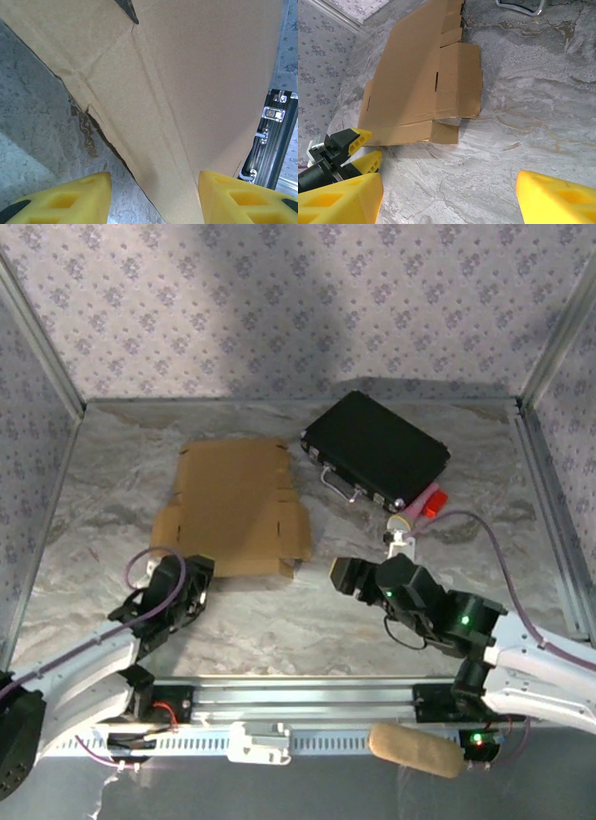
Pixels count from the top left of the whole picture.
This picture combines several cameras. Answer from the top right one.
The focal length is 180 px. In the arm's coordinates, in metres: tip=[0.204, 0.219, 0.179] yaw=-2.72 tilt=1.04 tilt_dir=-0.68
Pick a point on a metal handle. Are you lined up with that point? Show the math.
Metal handle: at (521, 7)
Where the gripper would land, going straight down: (535, 188)
Offset right in the picture ≈ 0.036 m (measured in the arm's xy plane; from this camera angle, the point appears left of the landing spot)
Offset up in the picture ≈ 0.264 m
Picture right, in the arm's axes = (cos(yaw), sin(yaw)) = (cos(-2.72), sin(-2.72)) = (-0.912, -0.409)
Picture up, in the arm's axes = (-sin(yaw), cos(yaw)) = (0.409, -0.912)
Move = offset right · picture right + offset up · picture up = 0.036 · (-0.912, -0.409) + 0.264 · (0.409, -0.912) = (0.075, -0.255) m
New position = tip + move = (0.204, 0.219) + (0.075, -0.255) = (0.279, -0.036) m
Length of the move = √(0.075² + (-0.255)²) = 0.266 m
Lined up (within 0.02 m)? 0.266 ≥ 0.02, so no
